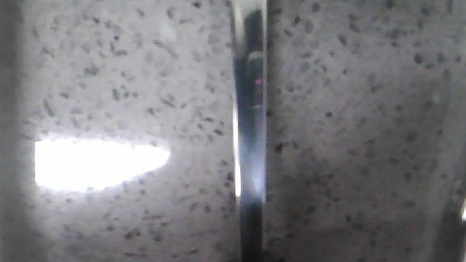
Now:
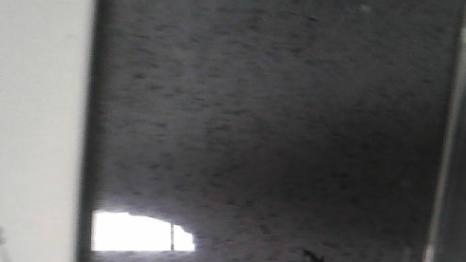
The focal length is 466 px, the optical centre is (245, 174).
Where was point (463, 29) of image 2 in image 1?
out of view
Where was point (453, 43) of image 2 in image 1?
out of view
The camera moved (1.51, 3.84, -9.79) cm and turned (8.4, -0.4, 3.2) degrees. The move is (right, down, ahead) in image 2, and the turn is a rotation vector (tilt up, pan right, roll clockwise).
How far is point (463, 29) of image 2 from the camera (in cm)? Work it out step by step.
In image 1: out of view, so can't triangulate
Depth ~ 21.6 cm
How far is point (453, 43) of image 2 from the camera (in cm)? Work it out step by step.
In image 1: out of view, so can't triangulate
Depth ~ 21.6 cm
